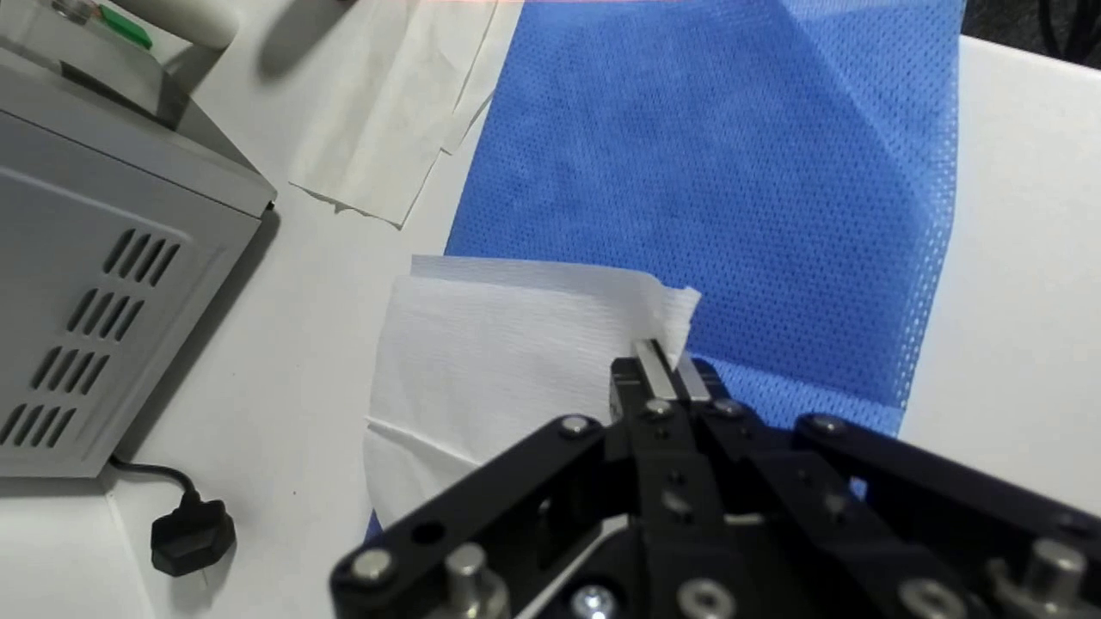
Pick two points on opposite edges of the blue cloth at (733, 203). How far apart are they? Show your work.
Real size ~ 25.6 cm
Edges: (464, 186), (952, 218)
Apparent size = sqrt((952 - 464)**2 + (218 - 186)**2) = 489 px
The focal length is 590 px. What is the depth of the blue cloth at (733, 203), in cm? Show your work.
Distance from the camera = focal length * real size / apparent size = 590 * 25.6 / 489 = 30.9 cm
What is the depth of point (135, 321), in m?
0.443
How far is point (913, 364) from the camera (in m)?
0.239
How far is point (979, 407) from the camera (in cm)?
21.8
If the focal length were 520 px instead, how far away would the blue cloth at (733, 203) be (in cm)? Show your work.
Distance from the camera = focal length * real size / apparent size = 520 * 25.6 / 489 = 27.2 cm
